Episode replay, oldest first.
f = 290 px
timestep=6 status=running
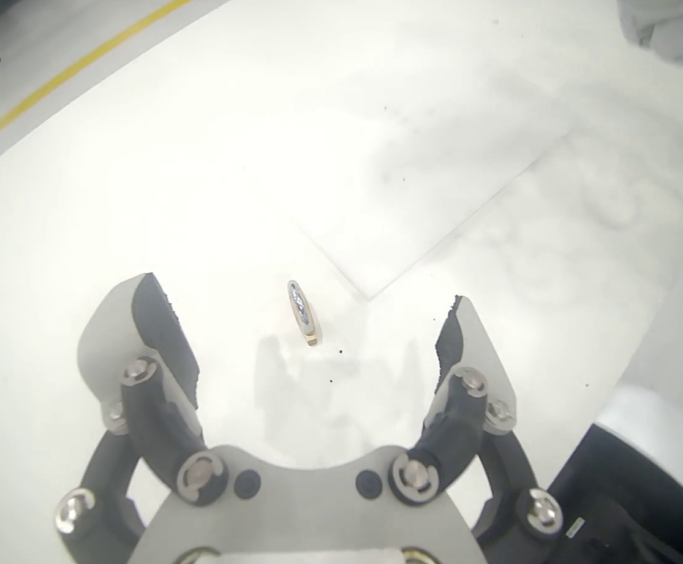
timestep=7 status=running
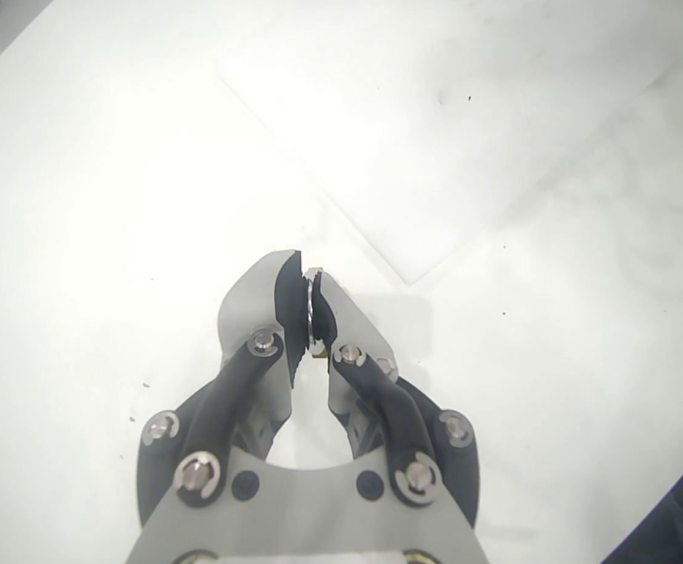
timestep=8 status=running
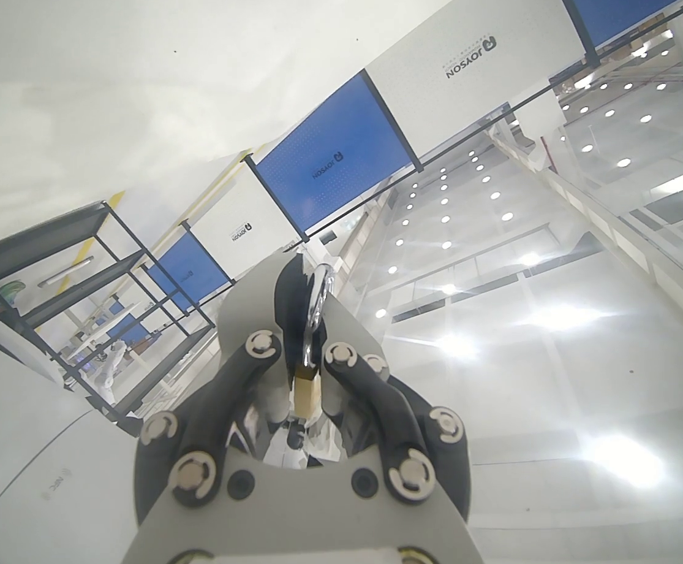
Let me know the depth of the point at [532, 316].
~444 cm
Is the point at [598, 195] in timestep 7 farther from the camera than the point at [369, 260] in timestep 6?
no
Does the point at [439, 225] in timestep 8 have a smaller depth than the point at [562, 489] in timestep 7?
no
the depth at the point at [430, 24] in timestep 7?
~19 cm
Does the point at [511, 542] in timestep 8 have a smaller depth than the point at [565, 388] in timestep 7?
no
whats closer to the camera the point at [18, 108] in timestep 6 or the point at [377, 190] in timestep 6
the point at [377, 190] in timestep 6
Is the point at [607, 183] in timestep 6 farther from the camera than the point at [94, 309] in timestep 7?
yes
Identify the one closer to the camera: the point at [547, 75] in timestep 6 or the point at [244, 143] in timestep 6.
the point at [244, 143] in timestep 6
